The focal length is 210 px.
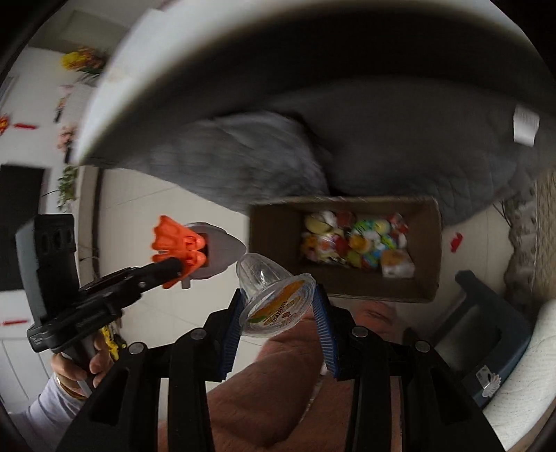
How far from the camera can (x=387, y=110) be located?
14.2 cm

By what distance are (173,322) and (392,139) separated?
145.2cm

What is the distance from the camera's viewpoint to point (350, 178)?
0.363 m

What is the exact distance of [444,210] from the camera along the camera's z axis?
367 mm

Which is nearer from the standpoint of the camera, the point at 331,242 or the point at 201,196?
the point at 201,196

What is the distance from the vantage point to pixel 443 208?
36.5 centimetres

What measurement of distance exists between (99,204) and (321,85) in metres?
2.725

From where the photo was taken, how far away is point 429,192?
353 mm

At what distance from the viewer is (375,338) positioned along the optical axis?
0.236 feet

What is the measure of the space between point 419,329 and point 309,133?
762 mm

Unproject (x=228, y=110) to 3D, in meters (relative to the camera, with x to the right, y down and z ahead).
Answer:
(-0.047, -0.117, 0.161)

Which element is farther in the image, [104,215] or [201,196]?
[104,215]

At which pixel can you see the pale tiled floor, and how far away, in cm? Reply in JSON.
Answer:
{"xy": [139, 208], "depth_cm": 133.7}

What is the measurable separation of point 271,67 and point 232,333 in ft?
0.510

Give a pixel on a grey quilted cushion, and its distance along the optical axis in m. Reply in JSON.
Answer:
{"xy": [399, 149], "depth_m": 0.217}

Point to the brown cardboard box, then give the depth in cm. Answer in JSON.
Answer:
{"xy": [431, 250], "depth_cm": 36.3}

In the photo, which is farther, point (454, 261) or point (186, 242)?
point (454, 261)

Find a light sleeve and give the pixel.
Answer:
[47, 410]

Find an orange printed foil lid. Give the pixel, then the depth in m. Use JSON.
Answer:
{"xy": [274, 299], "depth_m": 0.108}

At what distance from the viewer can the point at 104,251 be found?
1.682 metres

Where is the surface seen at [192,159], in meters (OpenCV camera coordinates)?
(-0.129, -0.121, 0.279)

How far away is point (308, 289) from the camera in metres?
0.120
